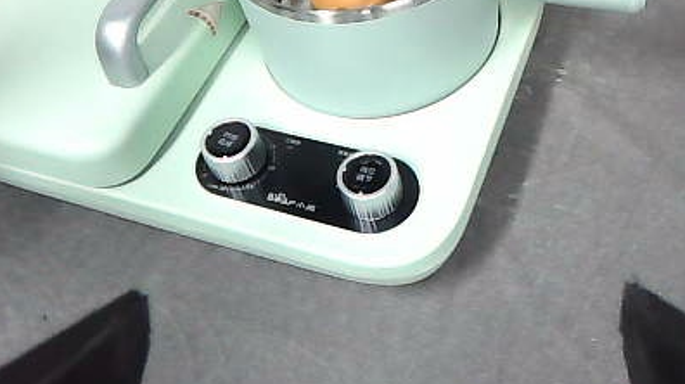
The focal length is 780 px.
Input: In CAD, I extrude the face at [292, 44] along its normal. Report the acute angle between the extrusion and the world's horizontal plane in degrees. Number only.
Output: 0
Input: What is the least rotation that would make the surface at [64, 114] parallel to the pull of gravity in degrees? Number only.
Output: 86
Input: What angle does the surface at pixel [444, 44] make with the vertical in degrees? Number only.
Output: 1
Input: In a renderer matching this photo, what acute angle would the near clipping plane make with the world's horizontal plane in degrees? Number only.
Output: 35
